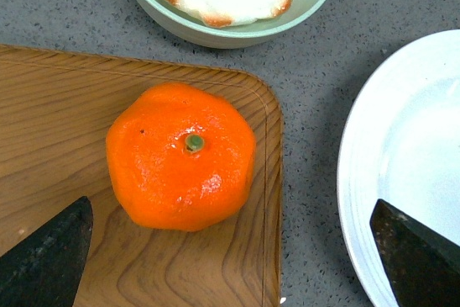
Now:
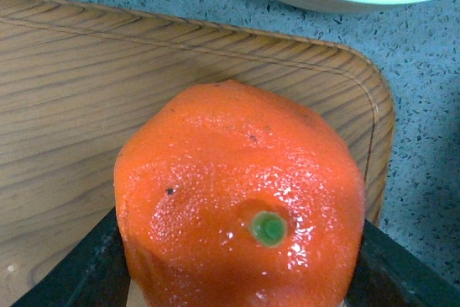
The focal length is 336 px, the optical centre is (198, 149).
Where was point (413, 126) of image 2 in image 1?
[297, 121]
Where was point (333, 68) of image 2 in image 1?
[235, 83]
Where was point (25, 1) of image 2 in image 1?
[34, 52]
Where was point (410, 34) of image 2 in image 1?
[286, 63]
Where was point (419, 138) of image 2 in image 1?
[303, 128]
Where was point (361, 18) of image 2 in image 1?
[253, 55]
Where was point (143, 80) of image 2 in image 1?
[114, 96]
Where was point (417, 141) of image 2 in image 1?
[302, 131]
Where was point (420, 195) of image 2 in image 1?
[310, 167]
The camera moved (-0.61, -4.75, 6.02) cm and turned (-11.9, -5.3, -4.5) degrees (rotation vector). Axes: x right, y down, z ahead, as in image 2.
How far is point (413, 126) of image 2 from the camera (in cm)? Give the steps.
Same point in image 1: (297, 121)
Lens distortion: small
Without the rotation = (297, 121) rotated by (11.9, 5.3, 4.5) degrees = (341, 56)
Disparity in x = 341 - 413 = -72 px
Pixels from centre = 341 - 198 = 143 px
Depth = (focal length · move right - pixels from centre · move ahead) / disparity = (336 · (-0.61) - 143 · 6.02) / (-72) = (-204.96 - 860.86) / (-72) = -1065.82 / (-72) = 14.8 cm
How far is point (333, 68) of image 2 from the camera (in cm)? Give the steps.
Same point in image 1: (235, 83)
Lens distortion: small
Without the rotation = (235, 83) rotated by (11.9, 5.3, 4.5) degrees = (279, 9)
Disparity in y = 9 - 68 = -59 px
Pixels from centre = 9 - 149 = -140 px
Depth = (focal length · move down - pixels from centre · move ahead) / disparity = (336 · (-4.75) - (-140) · 6.02) / (-59) = (-1596 - (-842.8)) / (-59) = -753.2 / (-59) = 12.8 cm
